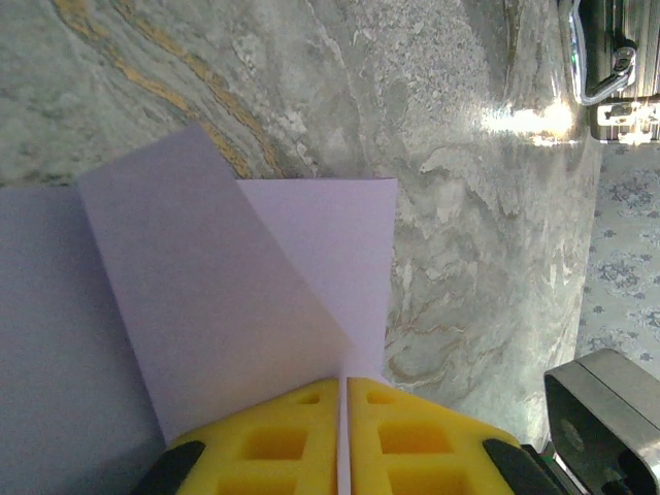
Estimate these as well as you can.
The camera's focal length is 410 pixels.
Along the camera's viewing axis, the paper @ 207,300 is 6.9 cm out.
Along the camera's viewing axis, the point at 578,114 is 32.3 cm out.
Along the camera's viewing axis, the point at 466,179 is 15.5 cm out.
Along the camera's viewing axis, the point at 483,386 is 21.5 cm out.
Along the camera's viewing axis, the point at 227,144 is 6.9 cm out.
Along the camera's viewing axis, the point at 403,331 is 13.1 cm out.
